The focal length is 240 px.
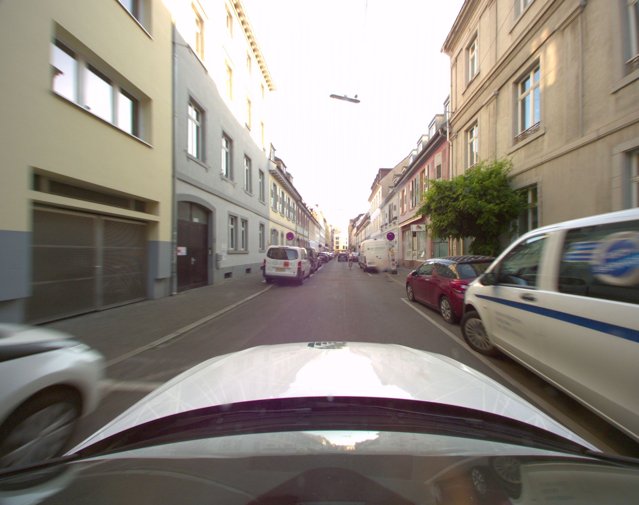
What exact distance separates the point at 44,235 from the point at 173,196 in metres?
3.64

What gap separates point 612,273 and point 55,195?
8388 millimetres

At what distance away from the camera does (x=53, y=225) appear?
483 cm

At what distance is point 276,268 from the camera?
37.0ft

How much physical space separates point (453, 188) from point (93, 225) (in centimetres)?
1051

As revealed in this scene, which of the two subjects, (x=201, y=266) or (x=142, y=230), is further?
(x=201, y=266)

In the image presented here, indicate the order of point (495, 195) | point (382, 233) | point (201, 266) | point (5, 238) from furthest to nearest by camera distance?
point (382, 233) > point (201, 266) > point (495, 195) > point (5, 238)

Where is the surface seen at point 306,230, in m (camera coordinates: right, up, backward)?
(-2.86, 3.27, -38.97)

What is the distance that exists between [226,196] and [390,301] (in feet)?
29.8

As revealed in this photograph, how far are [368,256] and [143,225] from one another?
1447 cm

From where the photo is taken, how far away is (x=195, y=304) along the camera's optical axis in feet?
23.2

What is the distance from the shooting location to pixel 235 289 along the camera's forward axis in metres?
10.1

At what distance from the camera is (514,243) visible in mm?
2915

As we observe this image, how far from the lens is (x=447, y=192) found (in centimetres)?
865

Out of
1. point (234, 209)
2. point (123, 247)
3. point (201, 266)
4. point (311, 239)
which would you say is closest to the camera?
point (123, 247)

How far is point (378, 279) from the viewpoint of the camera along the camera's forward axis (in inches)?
572

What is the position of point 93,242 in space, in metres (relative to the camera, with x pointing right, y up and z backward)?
(-5.43, 0.20, -5.63)

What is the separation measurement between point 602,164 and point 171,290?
12036 mm

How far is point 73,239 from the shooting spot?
205 inches

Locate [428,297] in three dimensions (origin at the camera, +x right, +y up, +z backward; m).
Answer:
(2.81, -1.22, -6.43)

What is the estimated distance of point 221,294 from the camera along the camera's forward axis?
29.5 feet

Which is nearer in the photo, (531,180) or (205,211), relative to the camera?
(531,180)
